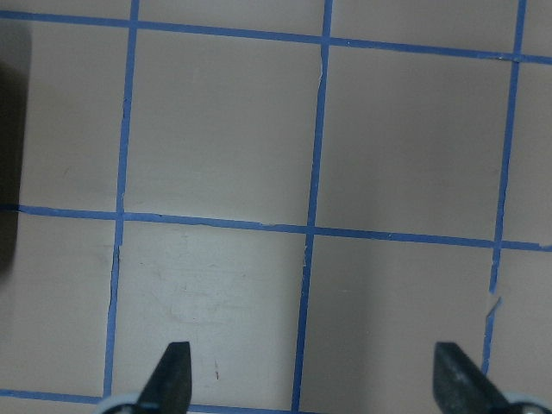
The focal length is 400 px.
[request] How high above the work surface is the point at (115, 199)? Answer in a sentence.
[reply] It's 0.0 cm up.
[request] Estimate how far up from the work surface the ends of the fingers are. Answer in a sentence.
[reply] The tips are 34.9 cm up.
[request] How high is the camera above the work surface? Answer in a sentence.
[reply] It's 50.7 cm up.
